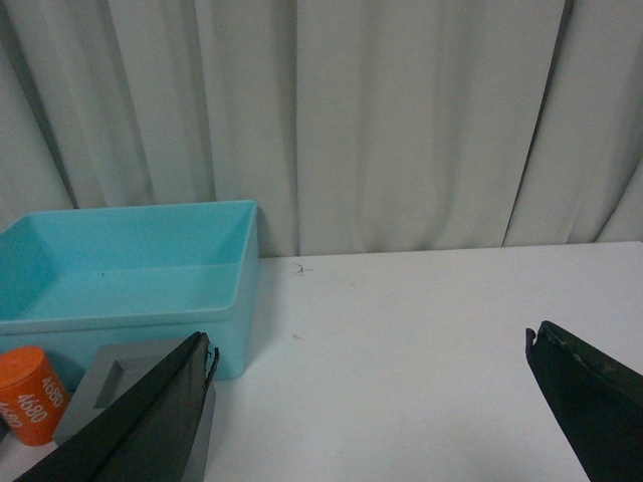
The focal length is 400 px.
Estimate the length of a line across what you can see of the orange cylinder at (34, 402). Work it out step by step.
Physical size ≈ 9.1 cm
Edge pixels: (34, 346), (34, 446)
Apparent size = 446 - 346 = 100 px
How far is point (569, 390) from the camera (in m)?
0.087
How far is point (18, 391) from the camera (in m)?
0.323
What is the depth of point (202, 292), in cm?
54.2
